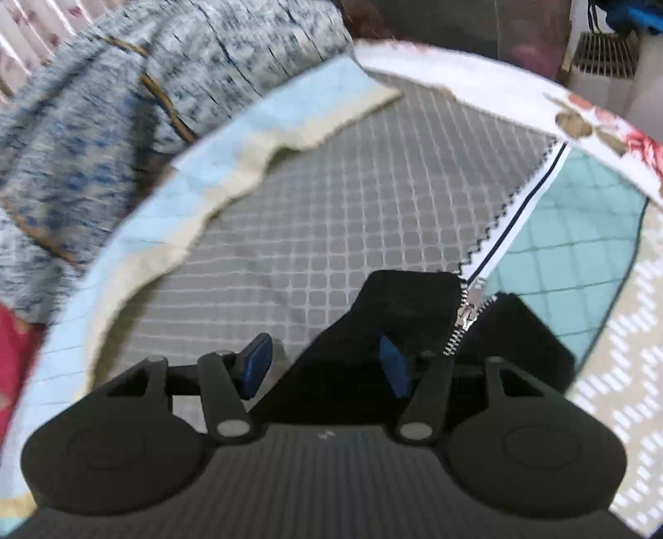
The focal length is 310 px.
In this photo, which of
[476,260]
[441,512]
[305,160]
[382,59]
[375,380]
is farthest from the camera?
[382,59]

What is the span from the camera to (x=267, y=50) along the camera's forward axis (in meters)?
0.27

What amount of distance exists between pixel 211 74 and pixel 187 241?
0.636 ft

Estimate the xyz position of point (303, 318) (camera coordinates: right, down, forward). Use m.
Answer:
(-0.010, 0.028, 0.164)

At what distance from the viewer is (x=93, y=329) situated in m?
0.19

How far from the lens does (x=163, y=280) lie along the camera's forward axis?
0.668 feet

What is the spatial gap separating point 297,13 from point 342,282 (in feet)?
1.00

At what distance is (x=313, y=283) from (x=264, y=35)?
0.909 feet

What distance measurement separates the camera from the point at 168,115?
0.905 ft

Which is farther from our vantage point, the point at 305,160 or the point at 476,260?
the point at 305,160

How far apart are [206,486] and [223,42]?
36.1 centimetres

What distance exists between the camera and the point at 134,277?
207 millimetres

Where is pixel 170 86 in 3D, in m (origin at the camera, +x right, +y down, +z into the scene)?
(-0.163, -0.193, 0.262)

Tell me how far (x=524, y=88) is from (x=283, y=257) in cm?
25.9

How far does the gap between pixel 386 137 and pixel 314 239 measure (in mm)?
96

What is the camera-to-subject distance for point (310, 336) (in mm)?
158

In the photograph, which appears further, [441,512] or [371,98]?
[371,98]

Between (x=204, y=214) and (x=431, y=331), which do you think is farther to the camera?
(x=204, y=214)

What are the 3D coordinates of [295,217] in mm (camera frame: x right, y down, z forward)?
(-18, -32, 197)

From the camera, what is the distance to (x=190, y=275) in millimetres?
198

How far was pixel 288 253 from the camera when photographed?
0.610 feet

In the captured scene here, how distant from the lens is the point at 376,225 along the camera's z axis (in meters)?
0.18

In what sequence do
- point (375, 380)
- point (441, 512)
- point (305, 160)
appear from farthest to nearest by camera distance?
point (305, 160) > point (375, 380) > point (441, 512)
